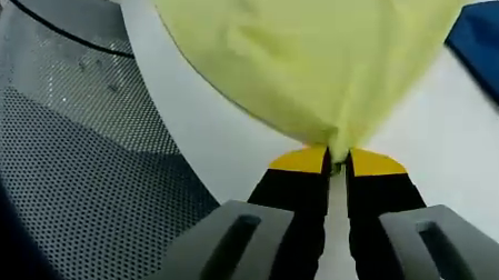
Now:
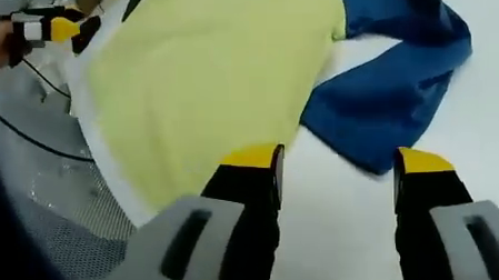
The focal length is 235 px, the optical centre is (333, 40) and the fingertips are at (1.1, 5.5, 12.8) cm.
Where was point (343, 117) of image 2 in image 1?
[484, 45]
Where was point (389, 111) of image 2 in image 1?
out of view
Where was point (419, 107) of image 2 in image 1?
out of view
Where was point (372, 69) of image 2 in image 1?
out of view
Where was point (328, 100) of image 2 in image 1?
[473, 24]
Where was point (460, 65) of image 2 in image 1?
out of view
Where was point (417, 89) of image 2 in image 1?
out of view
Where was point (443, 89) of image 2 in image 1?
out of view
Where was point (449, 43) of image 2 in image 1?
out of view
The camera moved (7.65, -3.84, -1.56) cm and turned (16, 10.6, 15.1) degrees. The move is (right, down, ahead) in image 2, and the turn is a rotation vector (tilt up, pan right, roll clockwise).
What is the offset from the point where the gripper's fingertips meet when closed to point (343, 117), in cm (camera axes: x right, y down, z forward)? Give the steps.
Match in image 1: (484, 45)
Lens distortion: too large to triangulate
Estimated depth ≈ 17.4 cm
Right of the camera ≈ 0.8 cm
Down from the camera ≈ 5.9 cm
Offset = (right, down, depth) − fingertips = (0.8, 5.9, 17.4) − (1.1, 5.5, 12.8) = (-0.3, 0.4, 4.6) cm
Between the fingers? no
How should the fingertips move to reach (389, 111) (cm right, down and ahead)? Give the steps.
Match in image 1: out of view, so can't triangulate
Estimated depth ≈ 17.1 cm
Right of the camera ≈ 4.3 cm
Down from the camera ≈ 5.4 cm
Offset = (right, down, depth) − fingertips = (4.3, 5.4, 17.1) − (1.1, 5.5, 12.8) = (3.2, -0.1, 4.3) cm
Between the fingers? no
